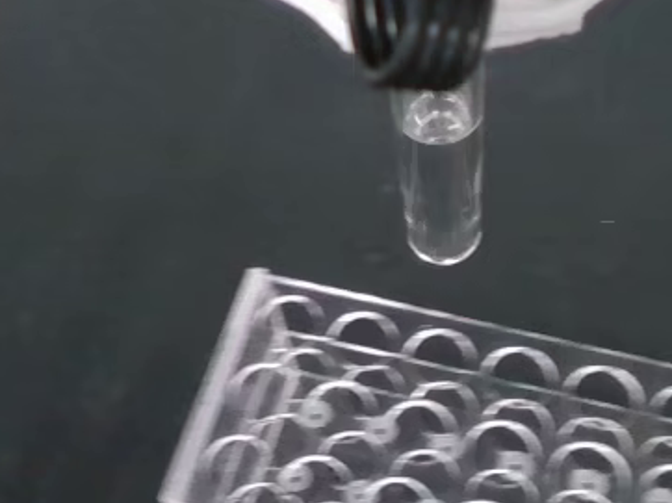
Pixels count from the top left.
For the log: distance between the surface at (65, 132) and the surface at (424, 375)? 197 millimetres
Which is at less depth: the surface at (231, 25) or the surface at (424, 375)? the surface at (424, 375)
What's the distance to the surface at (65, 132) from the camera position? 493 millimetres
